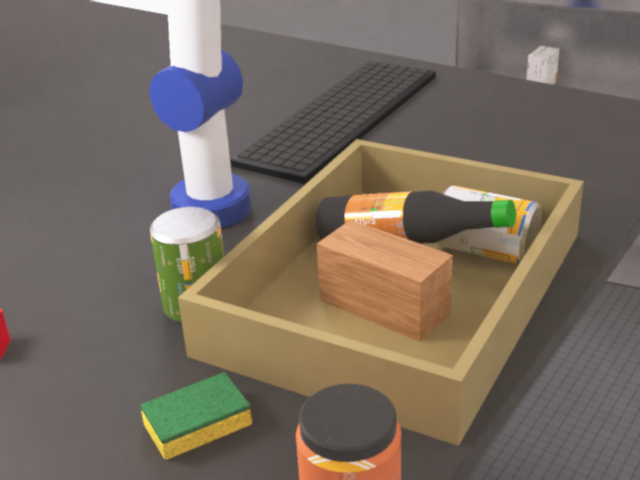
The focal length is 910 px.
Prompt: Depth check: which is nearer the camera, the jar @ (348, 435) or the bottle @ (414, 214)?
Response: the jar

Prompt: what is distance between the jar @ (348, 435) and point (69, 203)
Response: about 28.0 inches

Prompt: The sponge @ (196, 415): more than 40 inches from the lens or not? Answer yes or no.
Response: no

Prompt: In this image, which is closer: point (251, 158) or the block @ (385, 279)?
Response: the block @ (385, 279)

Prompt: How far does point (350, 227) lie from the point of view of this shot?
Response: about 39.6 inches

Prompt: How much distance separates the camera from point (402, 89)?
Response: about 58.8 inches

